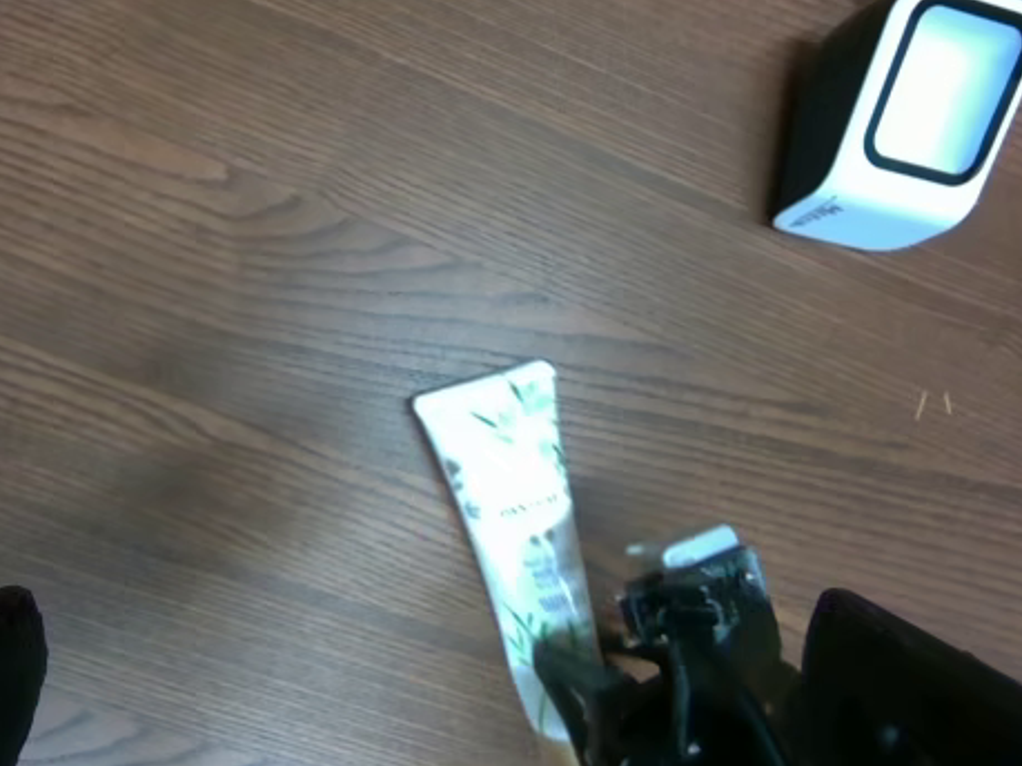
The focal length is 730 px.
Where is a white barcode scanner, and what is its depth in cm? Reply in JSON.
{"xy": [922, 72], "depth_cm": 35.9}
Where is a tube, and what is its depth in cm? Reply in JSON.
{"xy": [490, 417], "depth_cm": 38.5}
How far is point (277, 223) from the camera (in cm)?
38.1
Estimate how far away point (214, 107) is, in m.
0.38
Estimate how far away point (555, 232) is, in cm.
40.7
